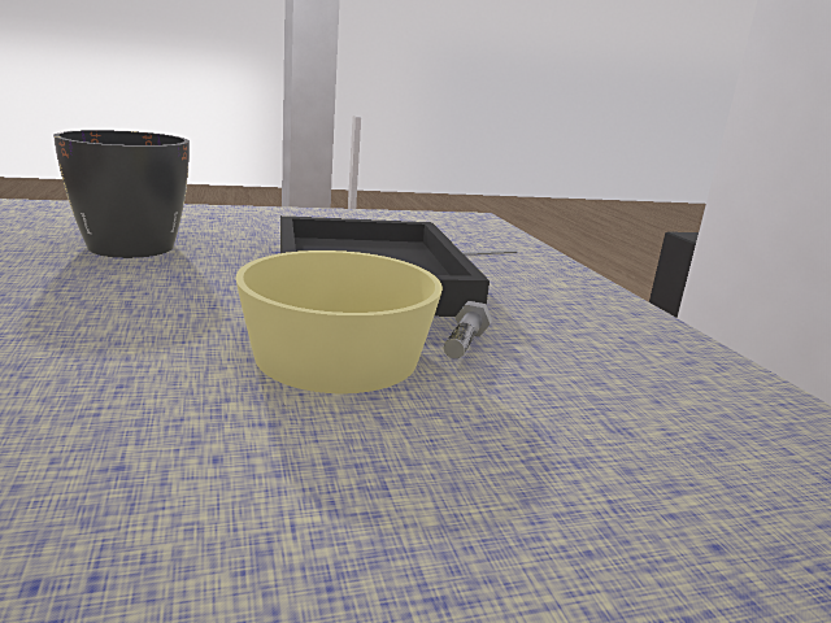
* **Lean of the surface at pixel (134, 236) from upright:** 15 degrees
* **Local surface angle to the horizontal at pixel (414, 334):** 78 degrees
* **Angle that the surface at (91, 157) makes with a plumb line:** 3 degrees
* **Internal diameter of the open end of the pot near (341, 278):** 96mm
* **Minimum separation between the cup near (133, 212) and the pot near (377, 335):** 148mm
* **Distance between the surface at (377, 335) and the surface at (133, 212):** 251mm
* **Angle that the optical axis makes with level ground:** 20 degrees
